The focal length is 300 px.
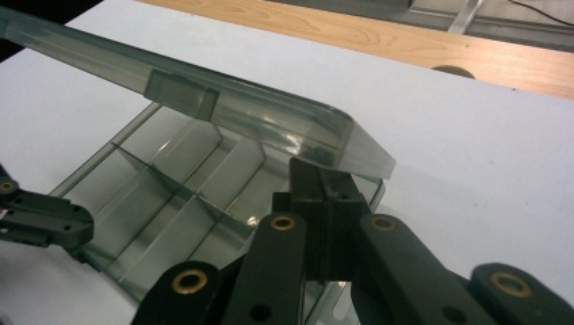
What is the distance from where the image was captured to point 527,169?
0.692 ft

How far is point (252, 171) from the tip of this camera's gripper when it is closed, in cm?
12.7

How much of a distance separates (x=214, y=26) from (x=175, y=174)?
253 mm

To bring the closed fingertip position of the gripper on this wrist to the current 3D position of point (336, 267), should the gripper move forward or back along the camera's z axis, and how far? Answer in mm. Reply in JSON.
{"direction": "back", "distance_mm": 32}

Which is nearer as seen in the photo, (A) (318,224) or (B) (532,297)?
(B) (532,297)

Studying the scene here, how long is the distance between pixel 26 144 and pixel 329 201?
365 mm

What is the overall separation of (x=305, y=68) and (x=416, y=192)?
177 mm

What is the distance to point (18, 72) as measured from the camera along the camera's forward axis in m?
0.392

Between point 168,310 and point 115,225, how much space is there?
18.2 centimetres

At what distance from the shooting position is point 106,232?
197mm

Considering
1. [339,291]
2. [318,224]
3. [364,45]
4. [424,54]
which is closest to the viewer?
[318,224]

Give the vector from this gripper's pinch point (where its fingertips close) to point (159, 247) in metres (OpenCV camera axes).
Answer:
(-0.084, 0.044, 0.062)

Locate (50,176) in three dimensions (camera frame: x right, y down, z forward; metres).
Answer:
(-0.221, 0.014, 0.273)

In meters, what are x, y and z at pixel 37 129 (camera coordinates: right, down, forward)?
(-0.272, -0.036, 0.318)

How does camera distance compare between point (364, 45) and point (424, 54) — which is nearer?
point (424, 54)

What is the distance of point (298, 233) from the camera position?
0.223 feet

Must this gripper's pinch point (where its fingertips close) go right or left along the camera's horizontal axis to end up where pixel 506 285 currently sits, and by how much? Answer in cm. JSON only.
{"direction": "right", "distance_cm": 3.3}

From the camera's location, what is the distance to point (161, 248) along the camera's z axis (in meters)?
0.177

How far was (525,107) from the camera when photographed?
0.244 metres

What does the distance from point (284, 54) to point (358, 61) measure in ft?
0.272

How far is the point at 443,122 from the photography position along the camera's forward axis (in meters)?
0.247

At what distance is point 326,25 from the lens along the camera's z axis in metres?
0.398

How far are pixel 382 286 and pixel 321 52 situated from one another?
0.308 meters

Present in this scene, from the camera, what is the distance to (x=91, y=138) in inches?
11.68

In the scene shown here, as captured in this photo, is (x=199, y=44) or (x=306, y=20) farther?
(x=306, y=20)

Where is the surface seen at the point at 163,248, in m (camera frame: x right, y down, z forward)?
(-0.075, 0.052, 0.178)

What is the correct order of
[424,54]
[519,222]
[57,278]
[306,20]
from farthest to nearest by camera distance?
1. [306,20]
2. [424,54]
3. [57,278]
4. [519,222]
